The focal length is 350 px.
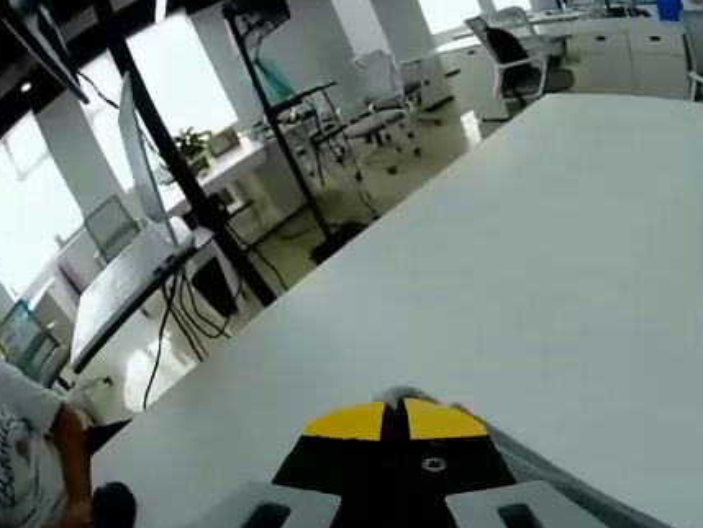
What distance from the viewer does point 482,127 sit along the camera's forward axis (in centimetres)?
278.0

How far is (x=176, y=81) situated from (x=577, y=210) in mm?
4490

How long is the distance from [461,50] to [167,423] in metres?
3.418

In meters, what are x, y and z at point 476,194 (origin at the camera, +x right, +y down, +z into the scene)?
(0.176, -0.099, 0.465)

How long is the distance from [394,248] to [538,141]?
33.3cm

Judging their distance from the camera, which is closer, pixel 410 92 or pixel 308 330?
pixel 308 330

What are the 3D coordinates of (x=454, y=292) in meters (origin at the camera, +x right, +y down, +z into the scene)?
(0.103, 0.029, 0.336)

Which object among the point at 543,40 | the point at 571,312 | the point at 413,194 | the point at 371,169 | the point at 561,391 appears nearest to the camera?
the point at 561,391

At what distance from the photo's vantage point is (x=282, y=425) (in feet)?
0.966

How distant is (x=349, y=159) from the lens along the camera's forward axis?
311.5 cm

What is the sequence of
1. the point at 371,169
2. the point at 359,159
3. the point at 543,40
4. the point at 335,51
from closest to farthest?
the point at 543,40 < the point at 371,169 < the point at 359,159 < the point at 335,51

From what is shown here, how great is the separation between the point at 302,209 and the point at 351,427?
116.02 inches

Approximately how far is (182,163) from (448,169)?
465mm

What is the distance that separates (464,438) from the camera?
3.39 inches

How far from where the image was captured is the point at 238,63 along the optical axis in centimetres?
371.5

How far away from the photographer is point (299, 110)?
6.753ft

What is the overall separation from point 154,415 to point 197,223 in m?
0.334

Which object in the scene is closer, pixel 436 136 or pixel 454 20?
pixel 436 136

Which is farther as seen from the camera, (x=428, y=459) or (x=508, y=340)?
(x=508, y=340)

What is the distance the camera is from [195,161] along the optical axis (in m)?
2.255

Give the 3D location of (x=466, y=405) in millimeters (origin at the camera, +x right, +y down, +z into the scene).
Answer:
(84, 108, 236)

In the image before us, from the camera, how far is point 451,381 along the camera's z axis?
26.0cm

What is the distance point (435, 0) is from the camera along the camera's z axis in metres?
4.021
